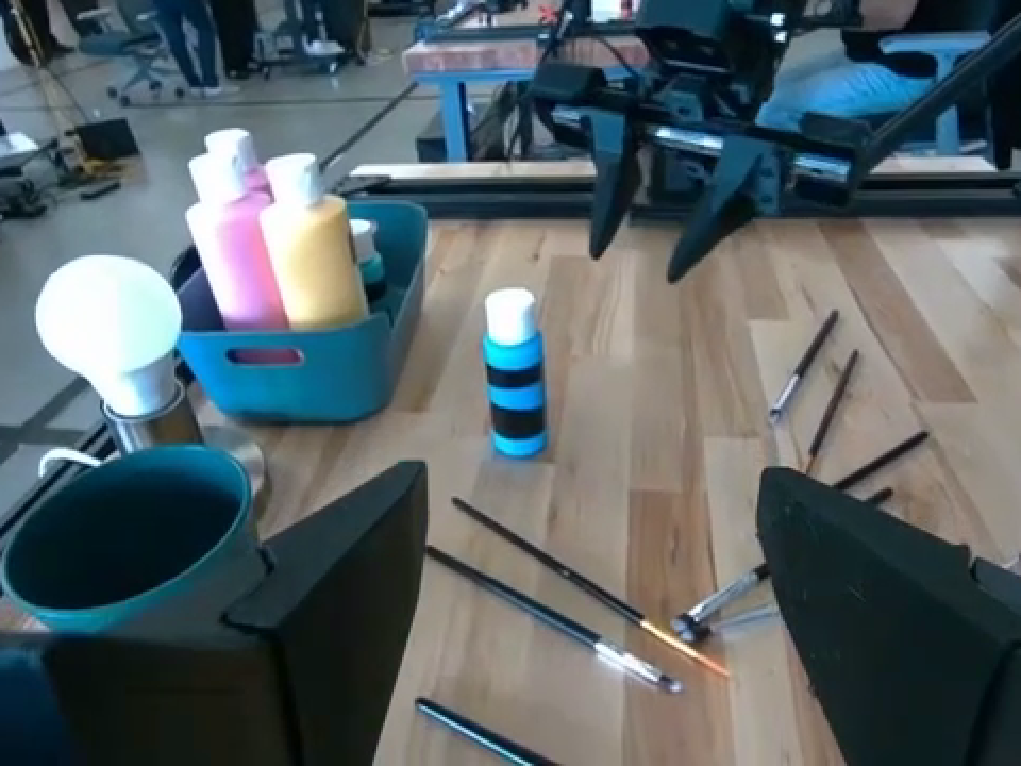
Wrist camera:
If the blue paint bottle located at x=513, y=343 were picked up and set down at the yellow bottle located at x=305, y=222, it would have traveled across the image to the left.
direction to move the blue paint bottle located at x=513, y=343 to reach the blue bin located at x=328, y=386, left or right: left
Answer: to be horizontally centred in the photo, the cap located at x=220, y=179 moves right.
